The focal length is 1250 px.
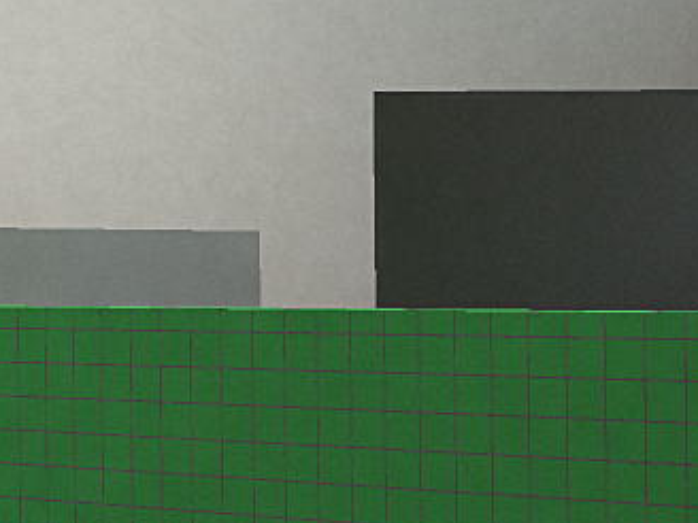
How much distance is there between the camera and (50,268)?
1.551m

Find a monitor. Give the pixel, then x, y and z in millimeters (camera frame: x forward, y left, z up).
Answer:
(594, 196), at (1516, -302, 80)

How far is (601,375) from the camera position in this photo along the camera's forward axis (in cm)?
80.8

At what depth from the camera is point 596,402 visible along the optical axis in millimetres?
810

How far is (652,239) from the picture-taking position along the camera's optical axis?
1.510m

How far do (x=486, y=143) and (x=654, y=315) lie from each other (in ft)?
2.495

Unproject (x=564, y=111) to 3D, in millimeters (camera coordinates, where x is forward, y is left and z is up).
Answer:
(1519, -265, 185)

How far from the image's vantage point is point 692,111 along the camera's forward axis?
1.503 meters

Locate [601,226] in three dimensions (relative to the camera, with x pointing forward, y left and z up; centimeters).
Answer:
(151.6, -30.9, 4.3)

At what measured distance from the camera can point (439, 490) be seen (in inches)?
34.04

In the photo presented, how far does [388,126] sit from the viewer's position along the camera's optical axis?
60.64 inches

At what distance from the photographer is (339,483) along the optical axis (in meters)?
0.902
